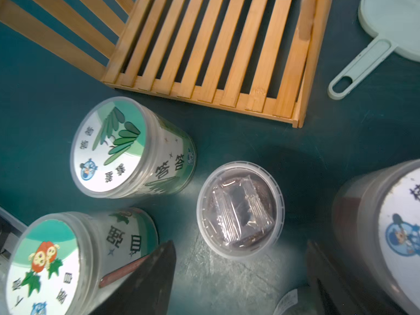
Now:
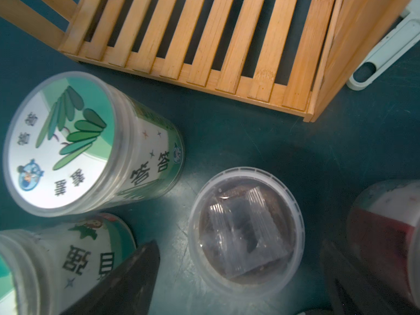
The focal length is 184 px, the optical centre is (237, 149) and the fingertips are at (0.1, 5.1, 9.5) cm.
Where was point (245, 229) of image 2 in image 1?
[239, 208]
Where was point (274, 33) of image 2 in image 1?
[266, 57]
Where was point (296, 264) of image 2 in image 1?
[277, 232]
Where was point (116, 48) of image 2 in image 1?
[144, 77]
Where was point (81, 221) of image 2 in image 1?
[117, 211]
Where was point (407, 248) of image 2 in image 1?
[356, 215]
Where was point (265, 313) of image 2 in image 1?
[264, 290]
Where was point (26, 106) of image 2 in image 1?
[86, 122]
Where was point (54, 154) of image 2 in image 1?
[105, 154]
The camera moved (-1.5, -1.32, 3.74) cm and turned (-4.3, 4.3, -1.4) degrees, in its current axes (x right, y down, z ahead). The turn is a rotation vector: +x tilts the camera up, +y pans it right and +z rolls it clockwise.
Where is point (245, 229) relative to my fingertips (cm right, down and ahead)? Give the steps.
In image 1: (239, 208)
Lens distortion: small
With the camera's turn undone = (239, 208) rotated by (4.3, -4.3, 1.4) degrees = (224, 193)
Shift in y = 193 − 229 = -36 px
Pixels from centre = 193 − 149 = 44 px
Depth = (focal length × move down − pixels from centre × move ahead) ÷ shift = (184 × (-1.32) − 44 × 3.74) ÷ (-36) = (-242.88 − 164.56) ÷ (-36) = -407.44 ÷ (-36) = 11.3 cm
Right of the camera ≈ 0.5 cm
Down from the camera ≈ 4.6 cm
Offset = (right, down, depth) − fingertips = (0.5, 4.6, 11.3) − (0.1, 5.1, 9.5) = (0.4, -0.5, 1.8) cm
Is that point where the fingertips would close? no
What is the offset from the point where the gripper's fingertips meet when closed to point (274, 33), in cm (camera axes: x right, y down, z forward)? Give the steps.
In image 1: (266, 57)
Lens distortion: small
With the camera's turn undone = (266, 57) rotated by (4.3, -4.3, 1.4) degrees = (255, 41)
Shift in x = 255 − 274 = -19 px
Pixels from centre = 255 − 237 = 18 px
Depth = (focal length × move right − pixels from centre × move ahead) ÷ shift = (184 × (-1.5) − 18 × 3.74) ÷ (-19) = (-276 − 67.32) ÷ (-19) = -343.32 ÷ (-19) = 18.1 cm
Right of the camera ≈ 3.6 cm
Down from the camera ≈ -10.7 cm
Offset = (right, down, depth) − fingertips = (3.6, -10.7, 18.1) − (0.1, 5.1, 9.5) = (3.5, -15.8, 8.6) cm
Is that point where the fingertips would close? no
